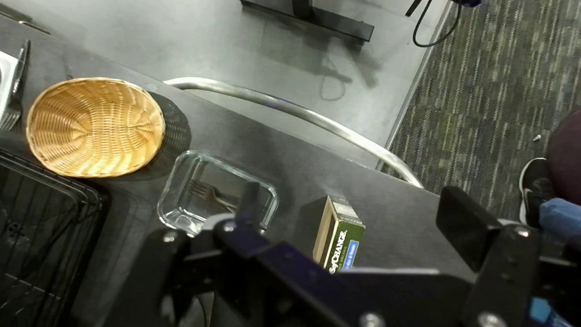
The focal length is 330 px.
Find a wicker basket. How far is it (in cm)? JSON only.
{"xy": [95, 127], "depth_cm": 59.1}
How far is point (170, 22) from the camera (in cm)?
146.9
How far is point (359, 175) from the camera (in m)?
0.573
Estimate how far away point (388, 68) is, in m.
1.445
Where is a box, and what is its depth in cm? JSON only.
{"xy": [337, 236], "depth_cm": 39.7}
